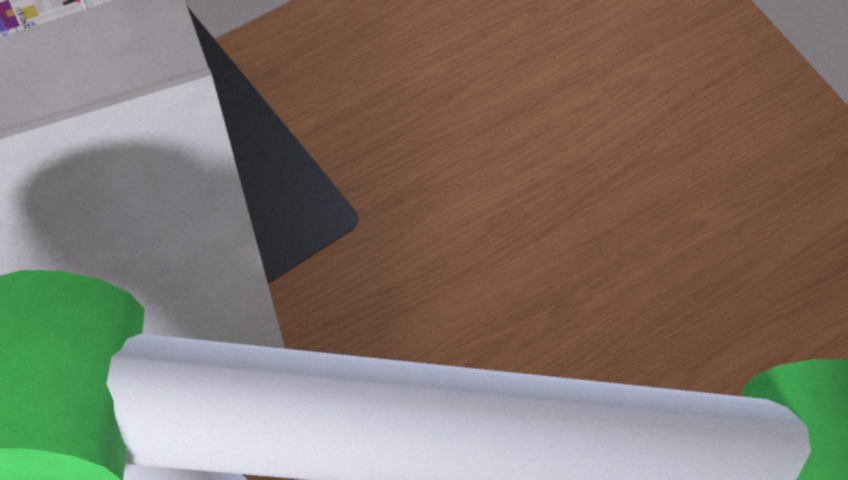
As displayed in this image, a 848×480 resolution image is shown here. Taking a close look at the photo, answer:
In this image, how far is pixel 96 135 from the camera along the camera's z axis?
3.230 ft

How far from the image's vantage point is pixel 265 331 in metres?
1.311

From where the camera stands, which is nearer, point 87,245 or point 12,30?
point 12,30

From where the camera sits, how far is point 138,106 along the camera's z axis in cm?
97.3

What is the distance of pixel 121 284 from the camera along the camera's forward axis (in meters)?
1.158

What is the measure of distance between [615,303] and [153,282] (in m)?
0.602

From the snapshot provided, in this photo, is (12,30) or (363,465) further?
(12,30)

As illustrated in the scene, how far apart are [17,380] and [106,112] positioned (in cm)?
19.7

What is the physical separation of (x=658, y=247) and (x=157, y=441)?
854 mm

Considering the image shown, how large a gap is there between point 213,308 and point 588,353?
48.8cm

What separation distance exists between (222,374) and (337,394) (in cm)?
7.2

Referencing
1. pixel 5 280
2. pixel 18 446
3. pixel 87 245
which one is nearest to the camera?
pixel 18 446

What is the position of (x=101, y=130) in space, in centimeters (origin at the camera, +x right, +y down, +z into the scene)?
(-21.3, -7.2, 98.2)

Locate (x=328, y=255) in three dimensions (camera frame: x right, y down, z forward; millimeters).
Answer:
(-106, 17, 1640)

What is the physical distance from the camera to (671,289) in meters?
1.608

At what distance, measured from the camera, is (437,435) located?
0.934 metres

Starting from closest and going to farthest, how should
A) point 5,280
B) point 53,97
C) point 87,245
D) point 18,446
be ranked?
point 18,446
point 5,280
point 53,97
point 87,245

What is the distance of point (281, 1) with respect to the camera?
263.1 centimetres

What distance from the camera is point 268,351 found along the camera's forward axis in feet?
3.080

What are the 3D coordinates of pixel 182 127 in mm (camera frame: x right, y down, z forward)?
(-164, -77, 1010)

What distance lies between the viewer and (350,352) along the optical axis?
1.583m

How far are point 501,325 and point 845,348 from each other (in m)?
0.364

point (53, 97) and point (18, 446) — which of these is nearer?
point (18, 446)
